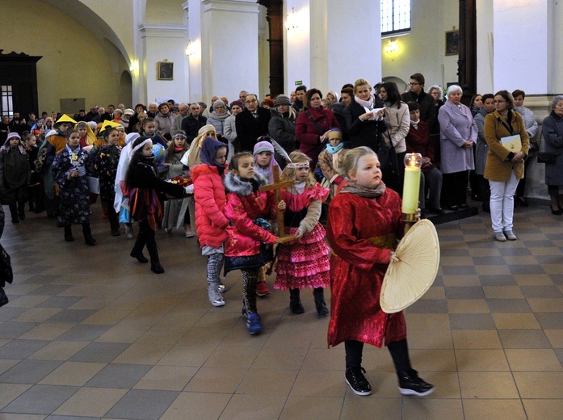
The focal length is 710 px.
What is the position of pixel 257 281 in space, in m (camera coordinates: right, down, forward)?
(-0.21, 0.62, 6.14)

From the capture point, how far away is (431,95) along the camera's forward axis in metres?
10.6

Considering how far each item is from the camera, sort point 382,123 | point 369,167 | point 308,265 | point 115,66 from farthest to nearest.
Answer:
1. point 115,66
2. point 382,123
3. point 308,265
4. point 369,167

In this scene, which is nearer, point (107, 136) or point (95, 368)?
point (95, 368)

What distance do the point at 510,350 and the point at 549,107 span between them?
6421mm

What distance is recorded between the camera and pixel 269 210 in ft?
19.1

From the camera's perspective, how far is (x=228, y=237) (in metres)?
5.68

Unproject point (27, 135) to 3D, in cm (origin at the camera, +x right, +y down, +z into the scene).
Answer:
(-494, -145, 1379)

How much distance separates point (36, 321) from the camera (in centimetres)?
616

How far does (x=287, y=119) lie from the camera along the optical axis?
9977 mm

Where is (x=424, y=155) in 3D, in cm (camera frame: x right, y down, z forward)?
(193, -74, 958)

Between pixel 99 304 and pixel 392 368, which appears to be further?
pixel 99 304

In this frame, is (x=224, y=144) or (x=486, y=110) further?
(x=486, y=110)

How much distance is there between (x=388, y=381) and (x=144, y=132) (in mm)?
6584

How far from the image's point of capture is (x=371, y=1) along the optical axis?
1383cm

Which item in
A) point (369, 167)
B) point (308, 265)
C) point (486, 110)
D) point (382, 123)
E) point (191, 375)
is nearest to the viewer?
point (369, 167)

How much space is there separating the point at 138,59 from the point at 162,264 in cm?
1962

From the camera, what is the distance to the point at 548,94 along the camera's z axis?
10336mm

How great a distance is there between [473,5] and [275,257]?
35.8 ft

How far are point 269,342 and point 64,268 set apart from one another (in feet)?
12.3

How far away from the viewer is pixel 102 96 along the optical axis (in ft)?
102

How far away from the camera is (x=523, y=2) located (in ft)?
34.3

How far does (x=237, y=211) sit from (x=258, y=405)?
184cm
